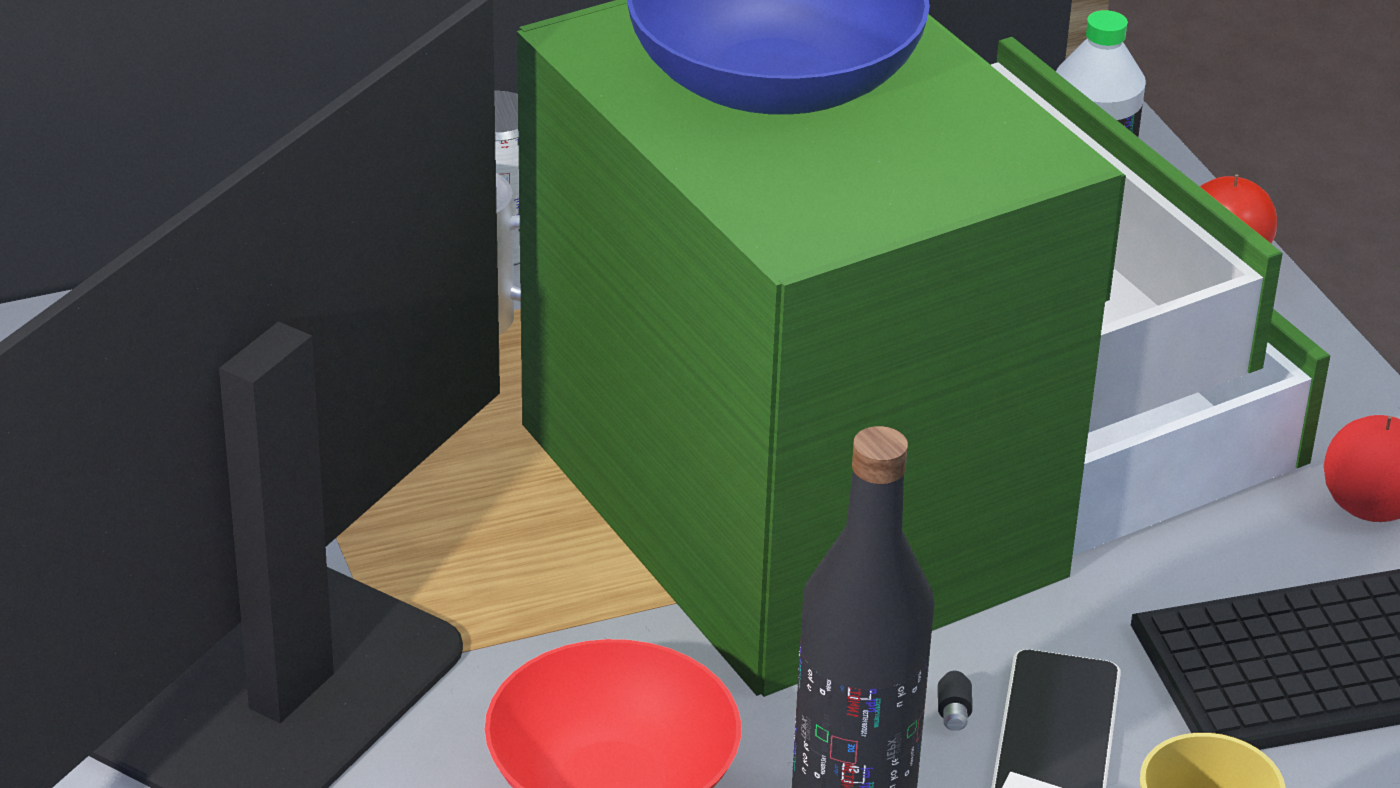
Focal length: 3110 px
Prompt: Estimate the distance that separates the bottle at <865, 638> and the plug at <954, 700>. Answer in a sentence.
Response: The Euclidean distance from the bottle at <865, 638> to the plug at <954, 700> measures 0.23 metres.

Prompt: Please report the distance between the lens and the bowl at <779, 48>. Answer in a sentence.
Response: In camera coordinates, the bowl at <779, 48> has a depth of 2.00 metres.

Prompt: What is the Euclidean distance between the bowl at <779, 48> and the point at <804, 787>? Answer in a sentence.
Response: The point at <804, 787> lies at a distance from the bowl at <779, 48> of about 0.48 metres.

